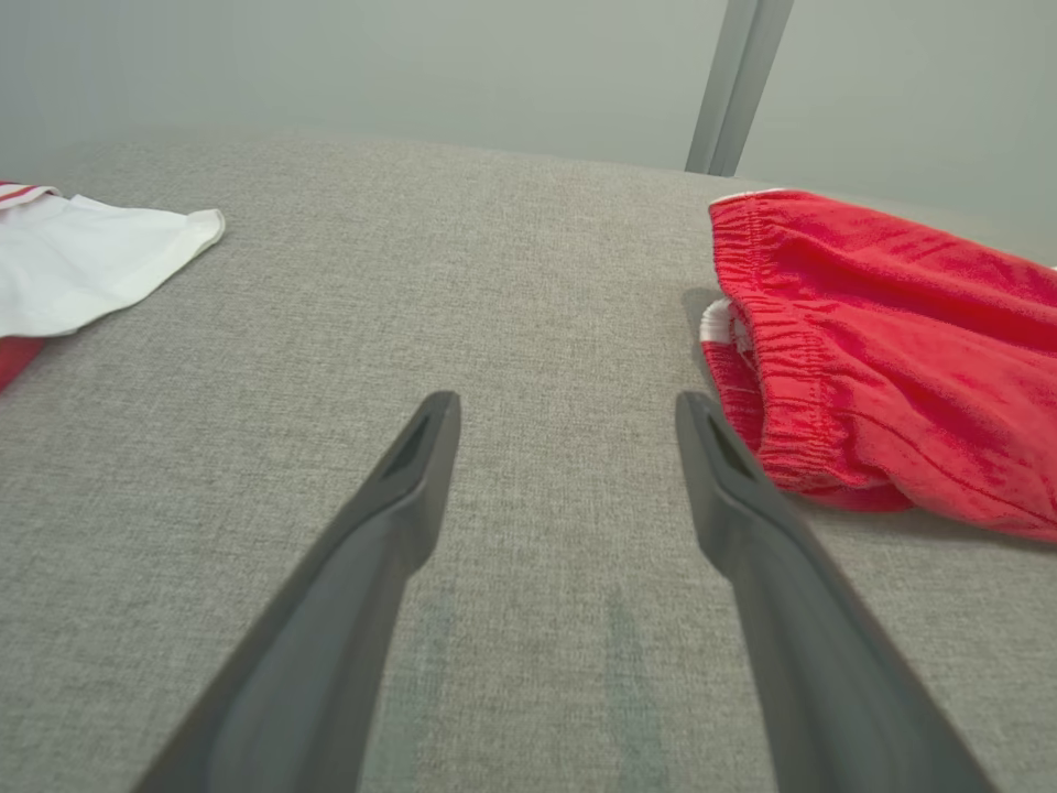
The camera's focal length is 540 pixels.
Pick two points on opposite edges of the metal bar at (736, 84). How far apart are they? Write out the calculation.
Physical size ~ 6.7 cm
Endpoints: (709, 76), (762, 92)
Size in the image = sqrt((762 - 709)**2 + (92 - 76)**2) = 55 px
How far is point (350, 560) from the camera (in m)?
0.07
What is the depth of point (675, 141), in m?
0.67
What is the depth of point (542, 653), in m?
0.14
